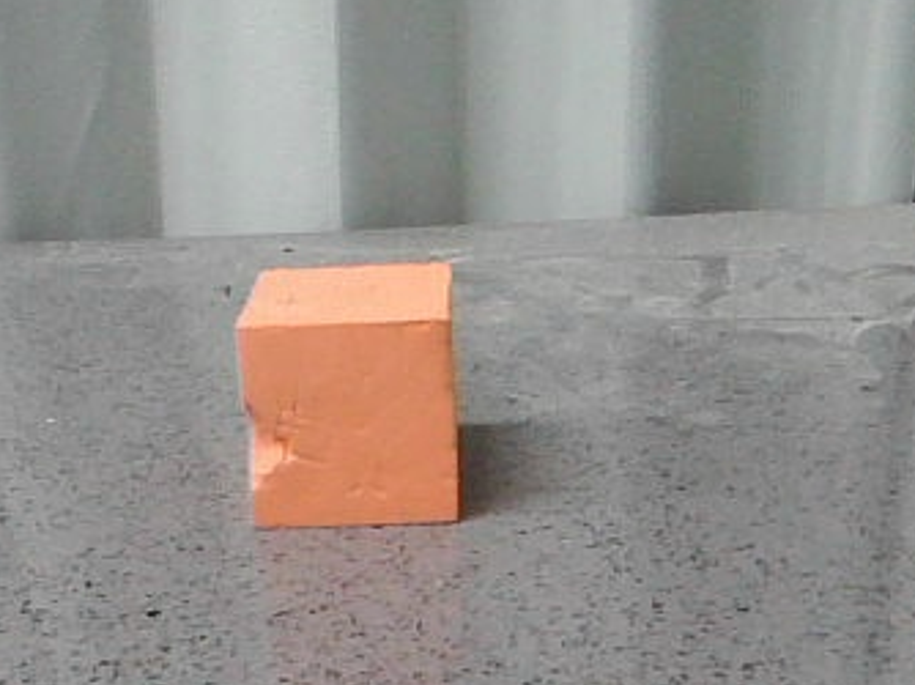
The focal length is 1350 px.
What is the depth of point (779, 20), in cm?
68.5
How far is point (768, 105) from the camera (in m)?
0.703
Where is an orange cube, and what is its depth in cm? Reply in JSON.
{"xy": [346, 346], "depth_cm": 36.5}
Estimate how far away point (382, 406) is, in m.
0.372
